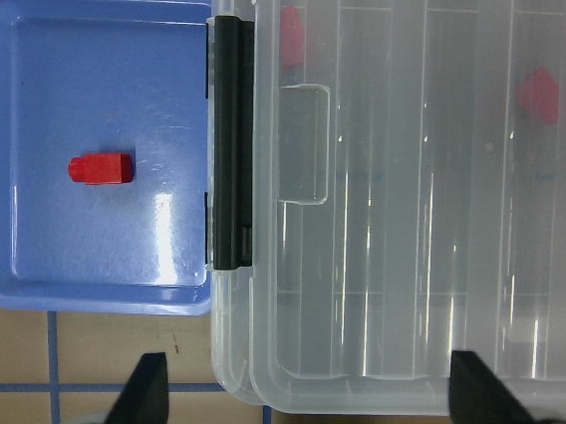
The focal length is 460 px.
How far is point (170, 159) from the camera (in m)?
0.498
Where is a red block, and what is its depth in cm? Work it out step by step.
Pixel: (92, 169)
Edge pixels: (100, 154), (100, 184)
Apparent size = 184 - 154 = 30 px
True size ≈ 3.0 cm
Depth = focal length × true size / apparent size = 460 × 3.0 / 30 = 46.0 cm
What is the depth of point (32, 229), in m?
0.501
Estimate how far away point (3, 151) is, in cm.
49.0
